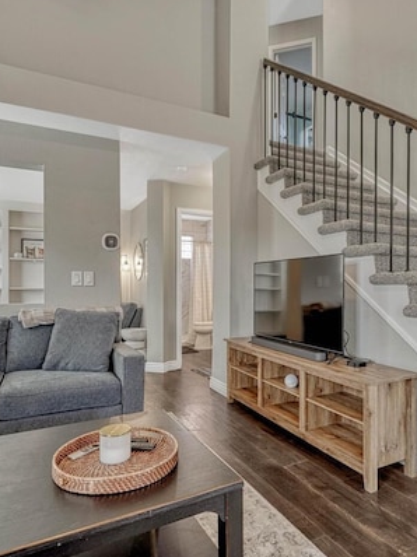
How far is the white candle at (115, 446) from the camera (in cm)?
125.7
